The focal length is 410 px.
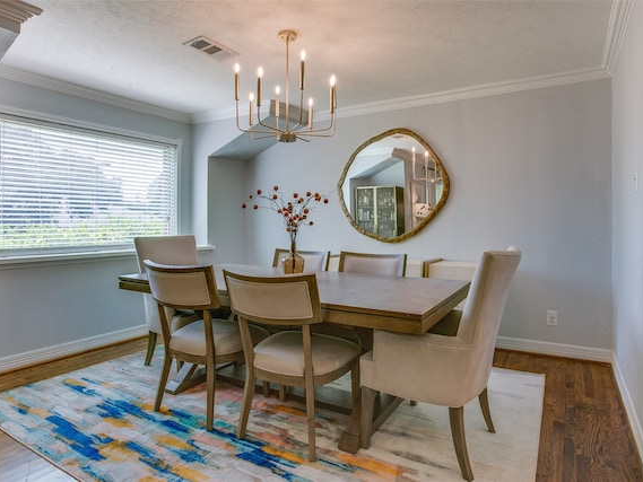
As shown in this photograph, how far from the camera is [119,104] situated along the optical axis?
3.97 meters

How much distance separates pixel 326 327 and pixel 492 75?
8.03 ft

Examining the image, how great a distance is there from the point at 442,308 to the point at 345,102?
2785 millimetres

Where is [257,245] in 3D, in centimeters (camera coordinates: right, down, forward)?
(-81, 6, 512)

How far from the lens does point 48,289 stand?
3.41m

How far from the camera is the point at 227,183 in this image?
16.3ft

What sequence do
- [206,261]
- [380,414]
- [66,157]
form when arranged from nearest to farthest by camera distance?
[380,414] < [66,157] < [206,261]

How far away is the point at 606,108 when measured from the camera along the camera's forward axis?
3.19m

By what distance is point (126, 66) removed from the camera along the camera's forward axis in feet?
10.3

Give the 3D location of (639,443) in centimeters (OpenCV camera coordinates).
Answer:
(154, 98, 198)

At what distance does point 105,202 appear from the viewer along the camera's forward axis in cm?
392

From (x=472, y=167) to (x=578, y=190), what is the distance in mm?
852

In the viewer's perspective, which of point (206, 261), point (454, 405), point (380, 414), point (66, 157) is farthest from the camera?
point (206, 261)

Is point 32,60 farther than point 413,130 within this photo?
No

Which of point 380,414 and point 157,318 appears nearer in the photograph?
point 380,414

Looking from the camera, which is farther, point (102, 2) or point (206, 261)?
point (206, 261)

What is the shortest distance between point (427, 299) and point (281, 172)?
324 cm

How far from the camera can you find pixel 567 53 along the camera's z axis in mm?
2915

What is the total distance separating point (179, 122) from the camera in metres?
4.66

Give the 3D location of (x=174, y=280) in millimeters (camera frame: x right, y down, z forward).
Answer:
(-789, 212, 2188)

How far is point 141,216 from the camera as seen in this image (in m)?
4.28

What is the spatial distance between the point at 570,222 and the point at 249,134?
10.4ft

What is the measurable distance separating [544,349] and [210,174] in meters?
3.81
